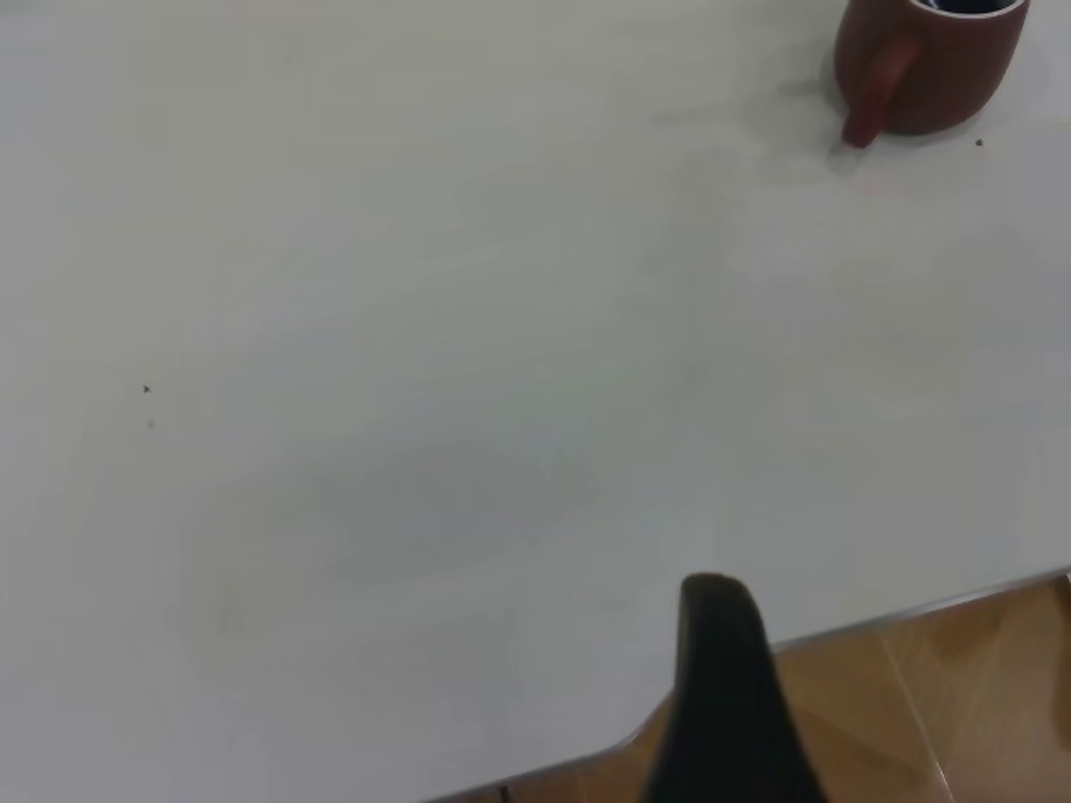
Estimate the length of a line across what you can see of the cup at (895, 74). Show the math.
True size: about 9.1 cm
Opposite edges: (834, 74), (1004, 74)
Size in pixels = 1004 - 834 = 170 px
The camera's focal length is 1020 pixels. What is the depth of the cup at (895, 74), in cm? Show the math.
Depth = focal length * true size / size in pixels = 1020 * 9.1 / 170 = 54.6 cm
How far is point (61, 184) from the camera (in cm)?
59.7
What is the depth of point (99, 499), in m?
0.511
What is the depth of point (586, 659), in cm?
47.3
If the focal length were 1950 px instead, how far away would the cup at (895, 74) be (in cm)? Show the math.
Depth = focal length * true size / size in pixels = 1950 * 9.1 / 170 = 104.4 cm
